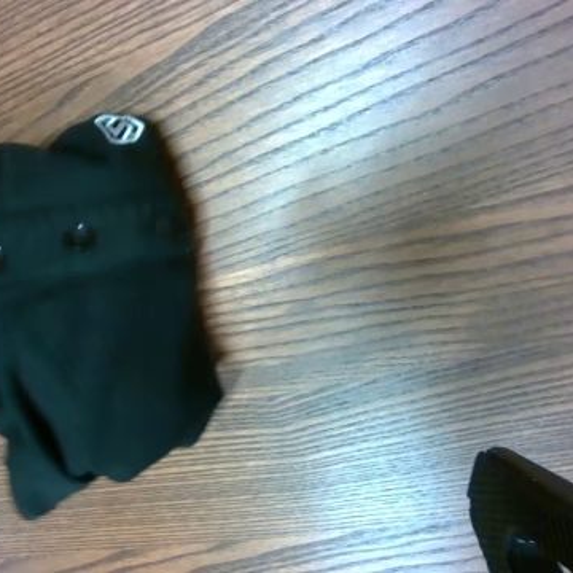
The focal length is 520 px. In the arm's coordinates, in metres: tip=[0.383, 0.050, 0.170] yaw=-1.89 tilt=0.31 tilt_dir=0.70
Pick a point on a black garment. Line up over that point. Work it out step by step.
Black garment: pixel (35, 271)
Where the gripper would land: (322, 263)
Offset right in the image ≈ -0.133 m
Offset up in the image ≈ -0.003 m
Image right, in the arm's axes = (cos(yaw), sin(yaw)) = (cos(-1.89), sin(-1.89)) = (-0.314, -0.949)
Image up, in the arm's axes = (-sin(yaw), cos(yaw)) = (0.949, -0.314)
Move = offset right * image right + offset up * image up = -0.133 * (-0.314, -0.949) + (-0.003) * (0.949, -0.314) = (0.039, 0.127) m
Target = tip + move = (0.383, 0.050) + (0.039, 0.127) = (0.422, 0.177) m
Distance to move = sqrt(0.039^2 + 0.127^2) = 0.133 m
Already lined up (within 0.02 m)? 0.133 >= 0.02, so no
